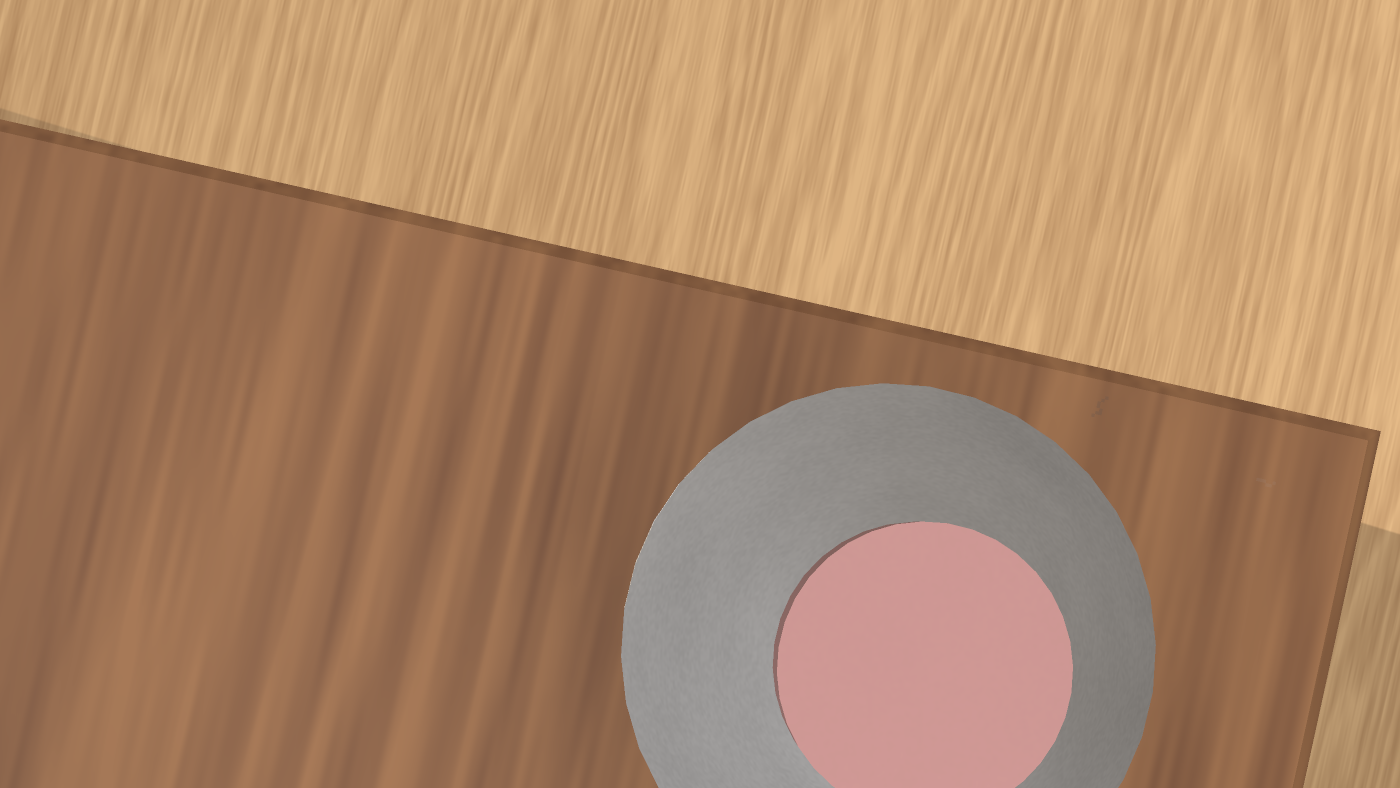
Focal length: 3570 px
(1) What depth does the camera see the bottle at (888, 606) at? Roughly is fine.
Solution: 36 centimetres
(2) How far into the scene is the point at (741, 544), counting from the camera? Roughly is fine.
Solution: 40 centimetres
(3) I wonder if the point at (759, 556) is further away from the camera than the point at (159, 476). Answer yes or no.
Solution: no
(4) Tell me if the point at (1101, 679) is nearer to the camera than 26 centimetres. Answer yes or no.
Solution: no
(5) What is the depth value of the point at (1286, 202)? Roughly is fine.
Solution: 133 centimetres
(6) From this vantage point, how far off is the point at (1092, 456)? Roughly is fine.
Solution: 55 centimetres
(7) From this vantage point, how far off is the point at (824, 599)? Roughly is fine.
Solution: 36 centimetres
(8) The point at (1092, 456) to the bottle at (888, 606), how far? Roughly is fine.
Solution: 19 centimetres
